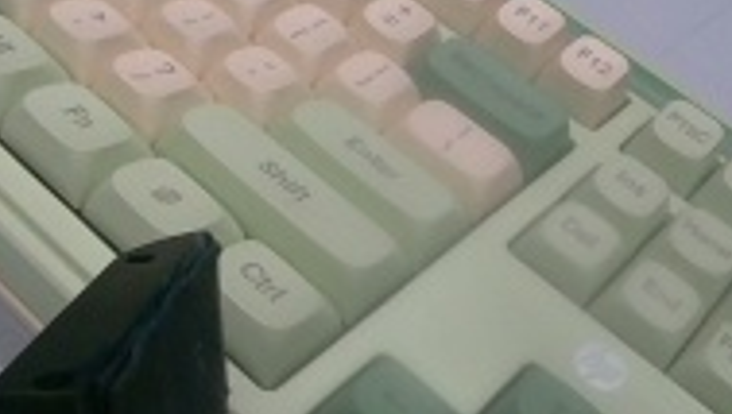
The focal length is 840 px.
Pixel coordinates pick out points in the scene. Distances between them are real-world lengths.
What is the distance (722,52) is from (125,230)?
0.24m

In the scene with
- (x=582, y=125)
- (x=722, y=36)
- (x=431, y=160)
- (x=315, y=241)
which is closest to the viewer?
(x=315, y=241)

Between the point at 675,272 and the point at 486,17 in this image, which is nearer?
the point at 675,272

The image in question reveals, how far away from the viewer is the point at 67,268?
14.1 centimetres

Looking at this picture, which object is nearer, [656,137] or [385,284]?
[385,284]

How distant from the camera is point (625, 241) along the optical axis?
0.17m

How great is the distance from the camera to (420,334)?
14.5 cm

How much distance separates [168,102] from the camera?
0.16 m

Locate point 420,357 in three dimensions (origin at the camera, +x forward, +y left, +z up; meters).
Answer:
(0.142, -0.009, -0.026)

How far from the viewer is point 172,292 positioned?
3.38 inches

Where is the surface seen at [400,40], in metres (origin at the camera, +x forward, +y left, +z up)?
(0.189, -0.008, 0.036)

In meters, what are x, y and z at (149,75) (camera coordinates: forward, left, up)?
(0.164, 0.040, 0.024)

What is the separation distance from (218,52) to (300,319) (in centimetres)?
6.8

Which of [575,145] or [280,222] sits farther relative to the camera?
[575,145]

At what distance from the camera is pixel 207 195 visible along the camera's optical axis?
0.15m

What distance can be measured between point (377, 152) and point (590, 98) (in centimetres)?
5.8

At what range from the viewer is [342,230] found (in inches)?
5.81

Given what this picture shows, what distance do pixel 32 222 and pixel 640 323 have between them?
0.11m

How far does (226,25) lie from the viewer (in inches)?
7.10

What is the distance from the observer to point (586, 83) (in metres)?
0.19

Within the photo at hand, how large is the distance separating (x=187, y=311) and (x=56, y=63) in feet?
0.31

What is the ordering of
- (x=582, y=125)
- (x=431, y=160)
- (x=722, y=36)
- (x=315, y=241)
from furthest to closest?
(x=722, y=36) → (x=582, y=125) → (x=431, y=160) → (x=315, y=241)

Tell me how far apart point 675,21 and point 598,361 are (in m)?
0.20
